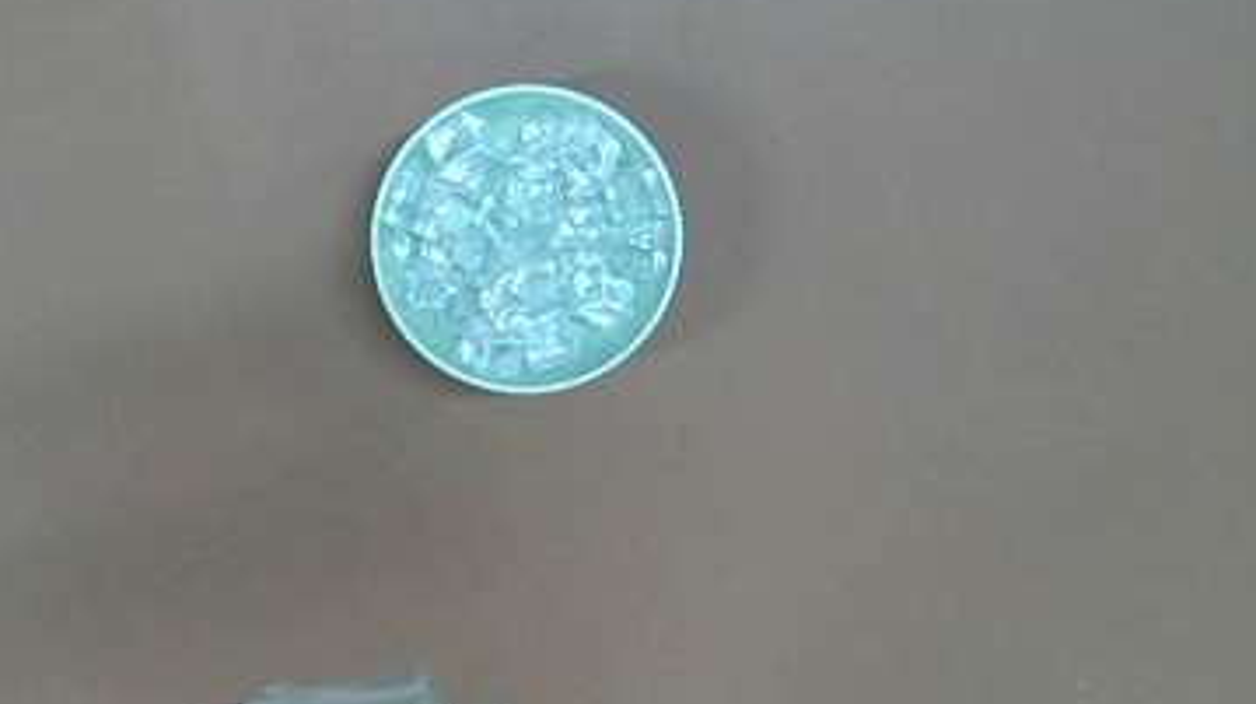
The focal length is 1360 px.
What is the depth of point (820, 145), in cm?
62.6
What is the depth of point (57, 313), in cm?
64.6
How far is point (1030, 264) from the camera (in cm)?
63.4
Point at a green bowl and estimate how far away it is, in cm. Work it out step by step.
Pixel: (523, 211)
Opposite edges: (526, 85), (526, 394)
Span in the image = 394 − 85 = 309 px
True span ≈ 13.5 cm
Depth = focal length × true span / span in the image = 1360 × 13.5 / 309 = 59.4 cm
